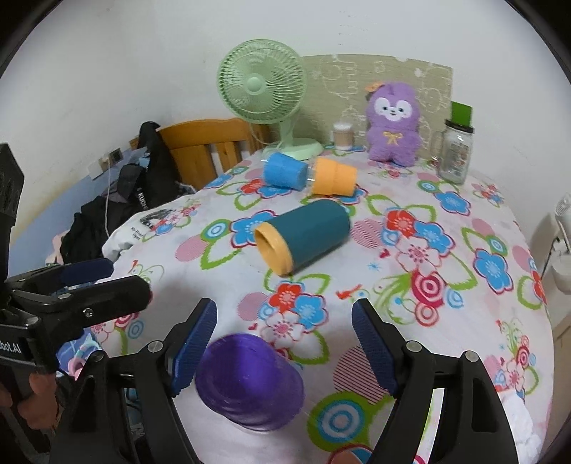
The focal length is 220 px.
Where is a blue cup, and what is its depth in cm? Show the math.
Pixel: (285, 175)
Endpoints: (263, 167), (308, 174)
Size in pixels = sqrt((308 - 263)^2 + (174 - 167)^2) = 46 px
Real size ≈ 8.5 cm
Distance = focal length * real size / size in pixels = 220 * 8.5 / 46 = 40.7 cm
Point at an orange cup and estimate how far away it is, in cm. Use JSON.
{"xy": [333, 176], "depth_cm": 33.9}
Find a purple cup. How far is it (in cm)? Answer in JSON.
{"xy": [249, 382], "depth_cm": 9.8}
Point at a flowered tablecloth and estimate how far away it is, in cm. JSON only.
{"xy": [410, 228], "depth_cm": 28.9}
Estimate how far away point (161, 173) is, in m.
0.860
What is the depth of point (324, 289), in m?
0.236
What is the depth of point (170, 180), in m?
0.923
